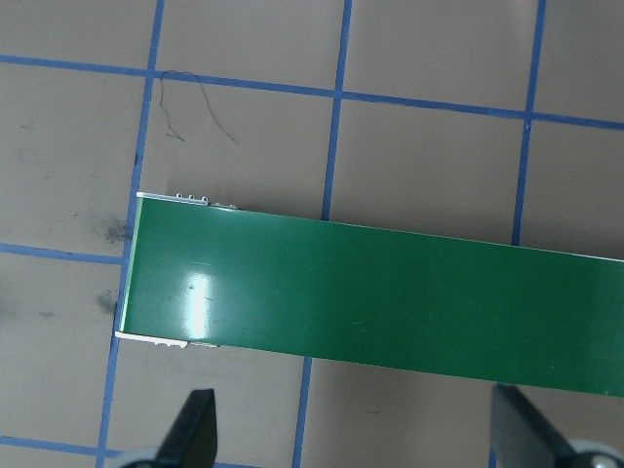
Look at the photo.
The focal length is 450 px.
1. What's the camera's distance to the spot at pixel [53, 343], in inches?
22.2 in or so.
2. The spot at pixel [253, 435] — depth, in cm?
Roughly 55.8 cm.
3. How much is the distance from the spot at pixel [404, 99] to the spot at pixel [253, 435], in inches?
They're about 18.3 in apart.
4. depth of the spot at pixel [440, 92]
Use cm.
It's 58.0 cm away.
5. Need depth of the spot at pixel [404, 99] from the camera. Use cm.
Depth: 58.0 cm.
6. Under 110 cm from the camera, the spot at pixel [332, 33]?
Yes
